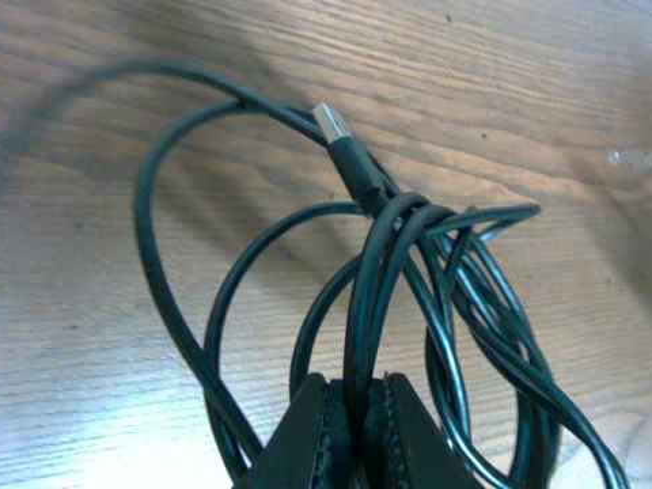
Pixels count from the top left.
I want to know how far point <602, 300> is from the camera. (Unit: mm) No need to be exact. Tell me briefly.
340 millimetres, roughly.
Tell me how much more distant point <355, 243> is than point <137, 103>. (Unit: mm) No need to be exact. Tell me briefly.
Close to 40 millimetres.
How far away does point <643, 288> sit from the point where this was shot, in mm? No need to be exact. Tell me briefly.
Close to 364 millimetres.
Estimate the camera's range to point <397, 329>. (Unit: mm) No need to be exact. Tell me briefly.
258 millimetres or so.
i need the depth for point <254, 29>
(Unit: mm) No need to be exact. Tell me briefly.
Close to 240 millimetres.
